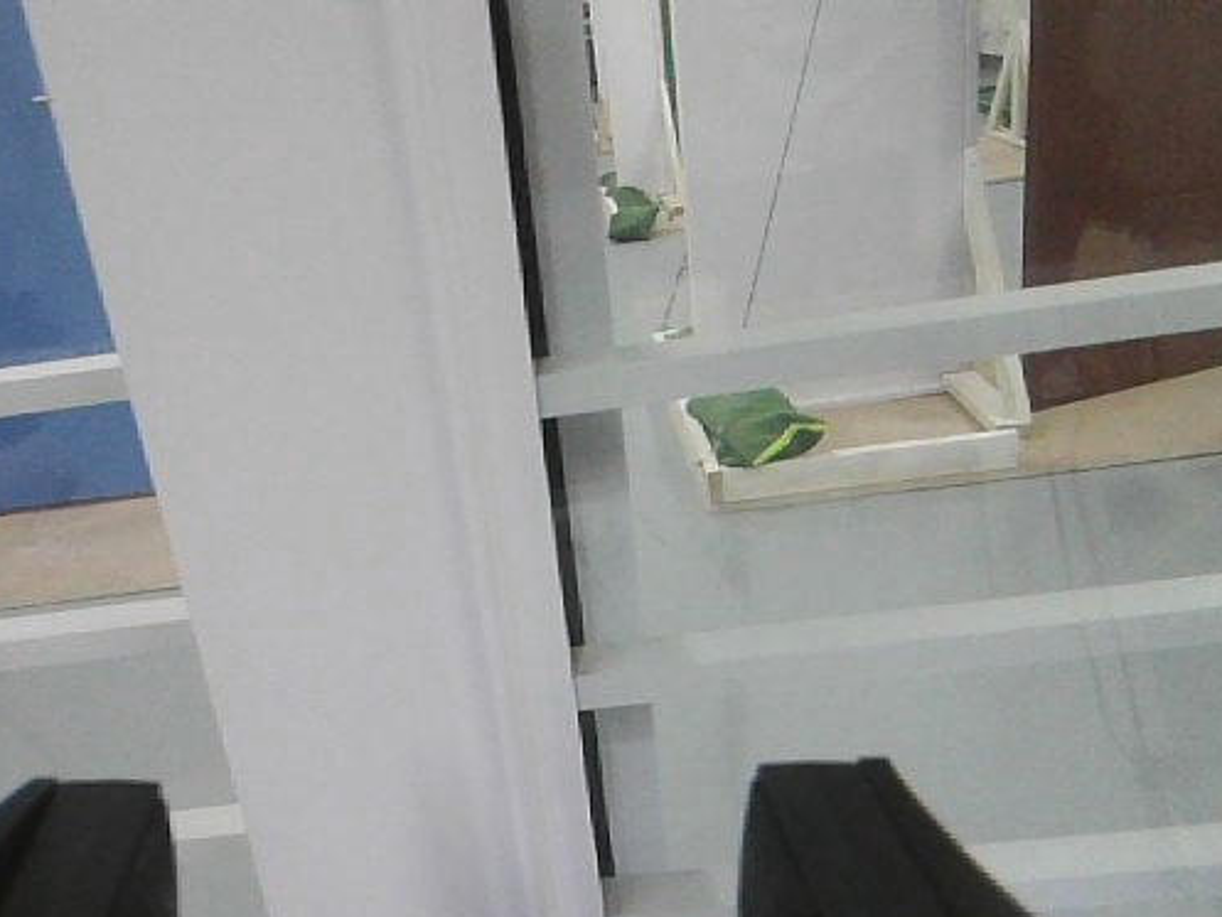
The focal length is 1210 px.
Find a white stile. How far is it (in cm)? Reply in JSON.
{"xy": [365, 618], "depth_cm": 25.9}
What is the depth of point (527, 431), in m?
0.258
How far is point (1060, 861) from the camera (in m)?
0.319
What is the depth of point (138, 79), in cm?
21.3
